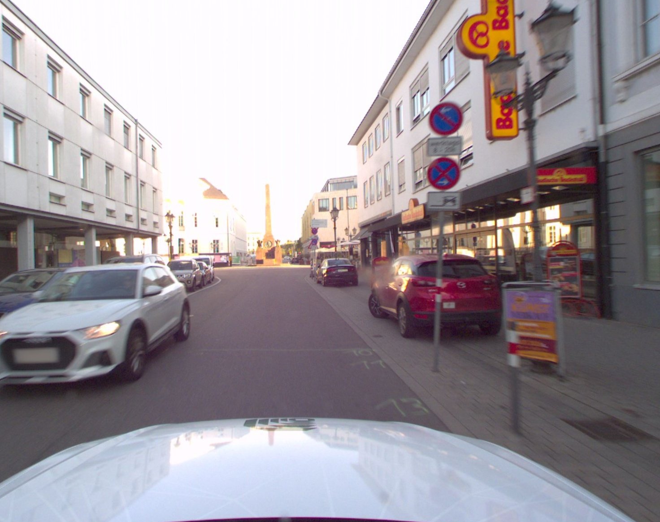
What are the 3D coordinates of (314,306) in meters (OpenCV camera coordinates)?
(-0.59, 1.36, 13.38)

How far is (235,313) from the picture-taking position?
11605 millimetres

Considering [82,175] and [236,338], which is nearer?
[236,338]

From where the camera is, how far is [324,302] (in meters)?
14.4

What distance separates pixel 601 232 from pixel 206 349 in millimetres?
8610

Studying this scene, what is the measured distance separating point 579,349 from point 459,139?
3.91 m

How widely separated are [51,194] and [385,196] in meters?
19.4

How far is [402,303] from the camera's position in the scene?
8469 mm

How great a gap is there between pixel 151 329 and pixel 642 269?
9.14 meters

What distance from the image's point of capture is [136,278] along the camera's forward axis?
6.66 m

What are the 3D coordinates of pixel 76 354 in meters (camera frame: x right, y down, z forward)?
(-3.03, 1.10, 4.83)

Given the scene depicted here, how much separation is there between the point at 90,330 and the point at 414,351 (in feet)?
16.2

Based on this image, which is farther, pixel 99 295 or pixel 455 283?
pixel 455 283

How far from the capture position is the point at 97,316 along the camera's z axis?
5.05 metres

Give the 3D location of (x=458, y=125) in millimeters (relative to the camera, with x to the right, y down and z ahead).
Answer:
(1416, -1518, 5168)

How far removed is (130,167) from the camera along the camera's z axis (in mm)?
28368

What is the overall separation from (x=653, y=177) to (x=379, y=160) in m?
22.1

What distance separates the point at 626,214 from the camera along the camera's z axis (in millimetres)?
9478

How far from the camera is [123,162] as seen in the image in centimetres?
2716

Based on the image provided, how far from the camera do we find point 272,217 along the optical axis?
61146 millimetres

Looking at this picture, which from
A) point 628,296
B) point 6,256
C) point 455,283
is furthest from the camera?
point 6,256

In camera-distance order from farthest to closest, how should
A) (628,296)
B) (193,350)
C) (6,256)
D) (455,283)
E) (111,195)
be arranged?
(111,195)
(6,256)
(628,296)
(455,283)
(193,350)

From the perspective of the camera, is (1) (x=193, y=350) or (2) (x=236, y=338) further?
(2) (x=236, y=338)
